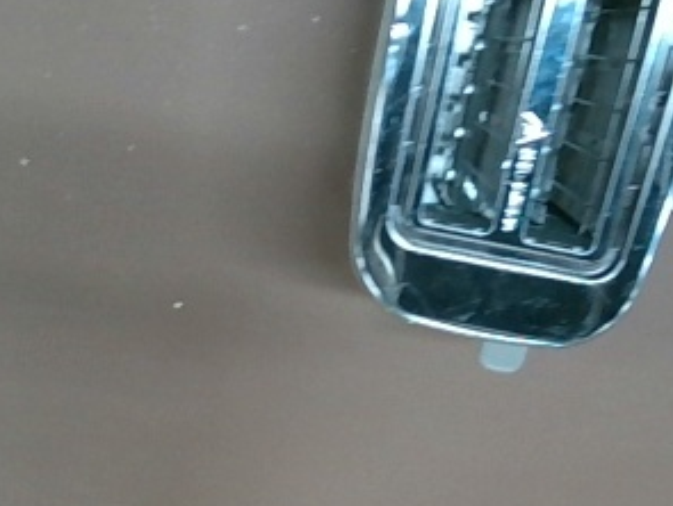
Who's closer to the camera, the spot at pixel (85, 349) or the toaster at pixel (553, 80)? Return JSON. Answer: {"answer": "toaster at pixel (553, 80)"}
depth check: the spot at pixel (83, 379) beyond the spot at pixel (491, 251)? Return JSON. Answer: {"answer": true}
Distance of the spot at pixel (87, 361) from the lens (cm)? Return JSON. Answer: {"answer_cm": 64.3}
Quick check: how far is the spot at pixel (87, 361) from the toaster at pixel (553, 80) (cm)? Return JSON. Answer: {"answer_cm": 39.4}
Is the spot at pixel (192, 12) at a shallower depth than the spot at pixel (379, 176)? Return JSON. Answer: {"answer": false}
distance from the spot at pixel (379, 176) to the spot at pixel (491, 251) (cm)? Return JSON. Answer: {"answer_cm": 6.6}
